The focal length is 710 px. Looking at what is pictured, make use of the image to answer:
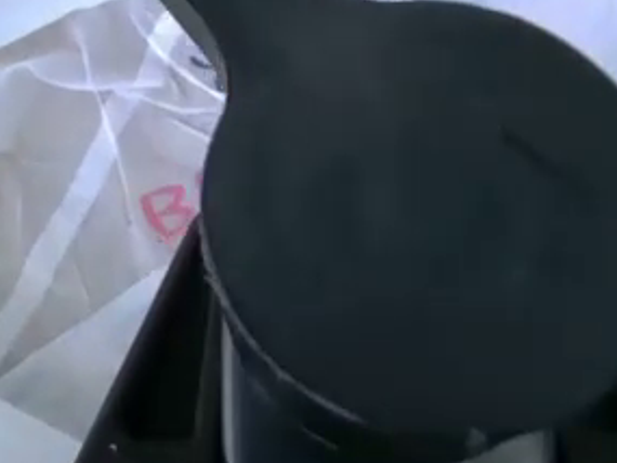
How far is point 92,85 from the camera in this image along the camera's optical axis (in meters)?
0.23

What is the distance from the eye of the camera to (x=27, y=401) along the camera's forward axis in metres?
0.19

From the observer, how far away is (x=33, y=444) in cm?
17.9

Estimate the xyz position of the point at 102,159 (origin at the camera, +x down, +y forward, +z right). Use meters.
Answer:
(-0.023, 0.222, -0.066)

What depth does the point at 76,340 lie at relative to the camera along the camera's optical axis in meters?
0.20

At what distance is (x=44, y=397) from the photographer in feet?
0.62

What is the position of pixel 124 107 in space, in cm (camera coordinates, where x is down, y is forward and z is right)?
(-4.1, 23.0, -6.1)

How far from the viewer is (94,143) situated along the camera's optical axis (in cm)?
22.3

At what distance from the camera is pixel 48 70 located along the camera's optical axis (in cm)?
22.6

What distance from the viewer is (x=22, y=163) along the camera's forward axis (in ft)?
0.70

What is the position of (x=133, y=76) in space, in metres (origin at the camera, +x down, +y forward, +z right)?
(-0.052, 0.235, -0.059)

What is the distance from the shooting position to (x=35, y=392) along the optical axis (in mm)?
191
